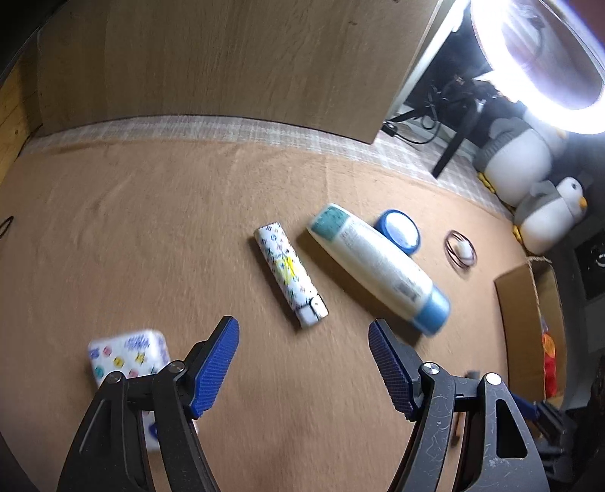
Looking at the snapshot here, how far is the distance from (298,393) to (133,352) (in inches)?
4.37

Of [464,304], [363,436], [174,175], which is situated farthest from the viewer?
[464,304]

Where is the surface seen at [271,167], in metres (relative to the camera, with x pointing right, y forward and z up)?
(-0.032, 0.217, 0.090)

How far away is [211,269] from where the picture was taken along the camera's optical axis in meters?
0.162

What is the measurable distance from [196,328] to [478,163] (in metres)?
0.575

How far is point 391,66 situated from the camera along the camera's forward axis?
18.9 centimetres

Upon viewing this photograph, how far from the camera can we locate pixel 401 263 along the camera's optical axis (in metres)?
0.175

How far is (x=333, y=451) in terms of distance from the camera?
0.128 metres

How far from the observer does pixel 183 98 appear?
0.205 m

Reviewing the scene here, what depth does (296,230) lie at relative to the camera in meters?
0.195

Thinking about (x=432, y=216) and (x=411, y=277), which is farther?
(x=432, y=216)

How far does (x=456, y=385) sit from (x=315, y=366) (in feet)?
0.349

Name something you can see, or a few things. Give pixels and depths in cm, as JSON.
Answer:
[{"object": "patterned lighter", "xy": [289, 273], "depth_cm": 16.6}]

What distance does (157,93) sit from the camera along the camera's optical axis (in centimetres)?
18.9

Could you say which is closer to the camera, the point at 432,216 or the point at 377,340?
the point at 377,340

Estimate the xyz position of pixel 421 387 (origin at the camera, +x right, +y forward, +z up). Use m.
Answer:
(0.043, 0.067, -0.047)

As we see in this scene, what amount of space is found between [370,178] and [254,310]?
0.192 meters

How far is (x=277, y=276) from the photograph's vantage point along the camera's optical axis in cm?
16.6
